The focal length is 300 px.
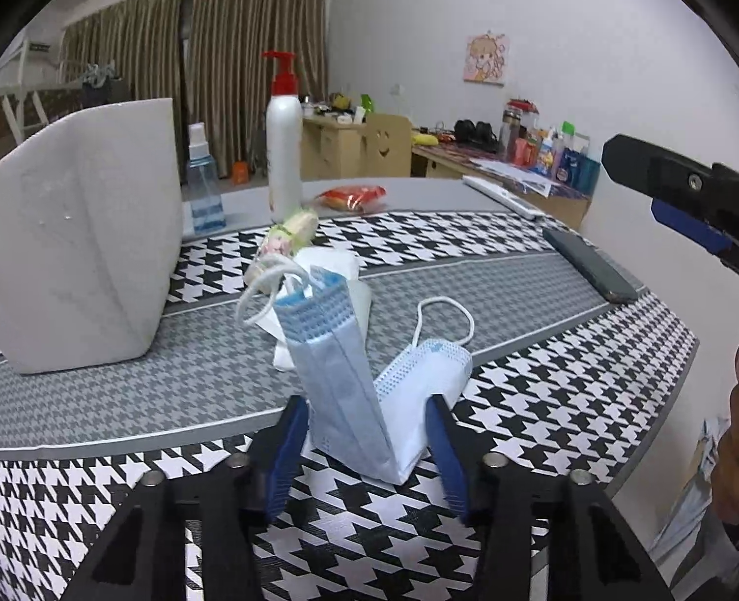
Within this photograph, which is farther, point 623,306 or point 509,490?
point 623,306

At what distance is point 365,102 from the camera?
2208 mm

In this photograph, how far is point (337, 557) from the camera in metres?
0.091

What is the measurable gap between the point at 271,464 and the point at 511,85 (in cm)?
161.3

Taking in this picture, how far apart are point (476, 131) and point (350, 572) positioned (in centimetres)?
146.6

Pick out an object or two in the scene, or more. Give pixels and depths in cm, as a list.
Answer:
- folded face mask [363,389]: 9.6 cm

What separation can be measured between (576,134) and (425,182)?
922mm

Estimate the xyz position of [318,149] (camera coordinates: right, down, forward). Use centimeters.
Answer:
(-42.2, -126.9, 229.2)

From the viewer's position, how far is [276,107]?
0.251 meters

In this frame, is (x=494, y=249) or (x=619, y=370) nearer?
(x=619, y=370)

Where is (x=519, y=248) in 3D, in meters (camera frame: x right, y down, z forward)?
(0.188, -0.067, 0.343)

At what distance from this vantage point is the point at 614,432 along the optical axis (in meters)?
0.141

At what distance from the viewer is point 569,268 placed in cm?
32.3

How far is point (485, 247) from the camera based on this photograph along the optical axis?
0.328 m

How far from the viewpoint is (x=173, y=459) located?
0.114 meters

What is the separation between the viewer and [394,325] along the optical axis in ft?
0.685

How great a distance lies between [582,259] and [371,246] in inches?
10.75

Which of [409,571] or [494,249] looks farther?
[494,249]
